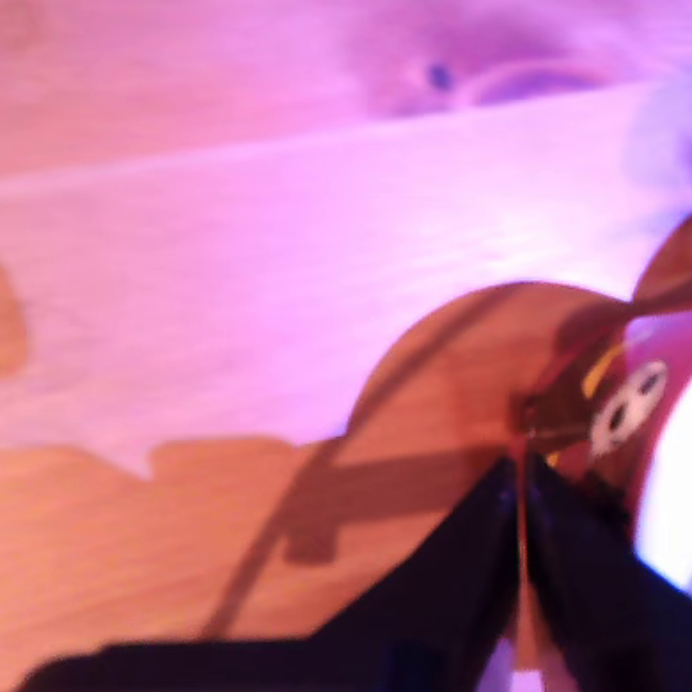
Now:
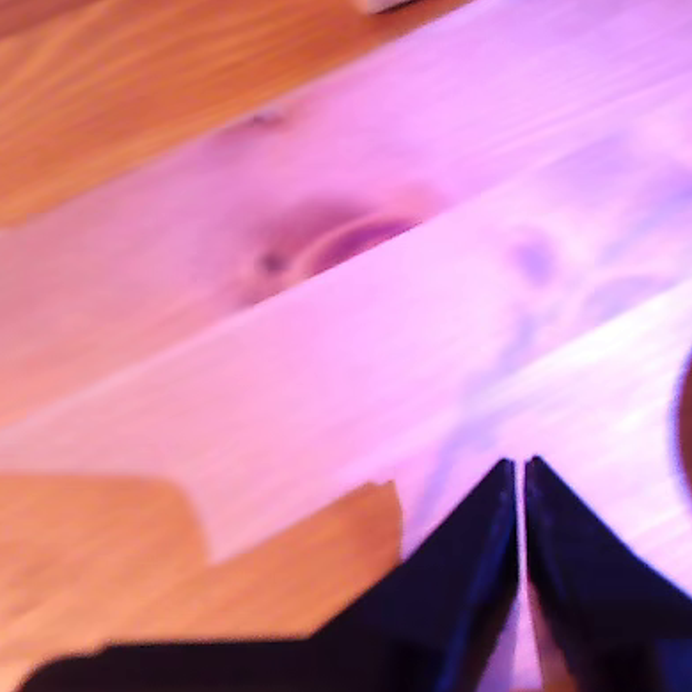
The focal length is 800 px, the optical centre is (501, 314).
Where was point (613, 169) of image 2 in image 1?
out of view
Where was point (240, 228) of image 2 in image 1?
[414, 24]
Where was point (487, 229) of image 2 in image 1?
[673, 117]
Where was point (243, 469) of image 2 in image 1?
[354, 295]
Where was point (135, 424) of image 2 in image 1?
[246, 210]
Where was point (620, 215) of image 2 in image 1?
out of view
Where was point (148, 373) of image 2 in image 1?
[273, 156]
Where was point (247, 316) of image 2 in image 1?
[398, 128]
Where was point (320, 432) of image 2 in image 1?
[445, 280]
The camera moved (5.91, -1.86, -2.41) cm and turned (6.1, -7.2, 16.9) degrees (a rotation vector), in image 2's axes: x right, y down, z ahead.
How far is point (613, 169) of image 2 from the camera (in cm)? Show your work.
Match in image 1: out of view, so can't triangulate
Estimated depth ~ 23.1 cm
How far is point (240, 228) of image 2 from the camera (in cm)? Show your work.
Match in image 1: (414, 24)
Lens distortion: small
Without the rotation = (414, 24) rotated by (-6.1, 7.2, -16.9) degrees = (450, 140)
Parallax in x = 450 - 240 = 210 px
Pixels from centre = 450 - 501 = -51 px
Depth = (focal length * move right - pixels from centre * move ahead) / parallax = (800 * 5.91 - (-51) * (-2.41)) / 210 = (4728 - 122.91) / 210 = 4605.09 / 210 = 21.9 cm
